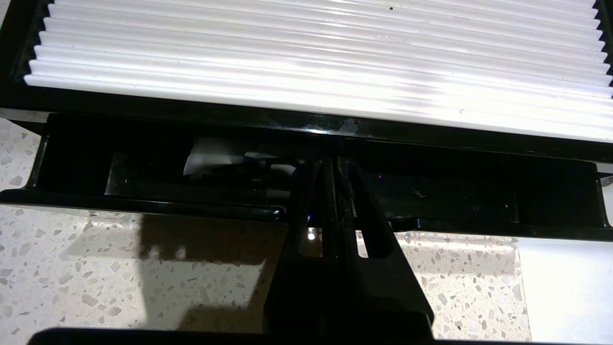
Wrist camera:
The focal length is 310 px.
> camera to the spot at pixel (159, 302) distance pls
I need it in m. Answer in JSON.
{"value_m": 0.141}
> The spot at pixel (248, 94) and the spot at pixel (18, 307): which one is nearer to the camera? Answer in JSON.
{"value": "spot at pixel (248, 94)"}
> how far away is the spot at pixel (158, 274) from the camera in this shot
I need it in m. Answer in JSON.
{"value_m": 0.144}
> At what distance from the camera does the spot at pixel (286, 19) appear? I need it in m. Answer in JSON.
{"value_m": 0.107}
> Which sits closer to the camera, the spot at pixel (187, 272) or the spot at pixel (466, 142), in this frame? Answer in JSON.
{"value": "spot at pixel (466, 142)"}
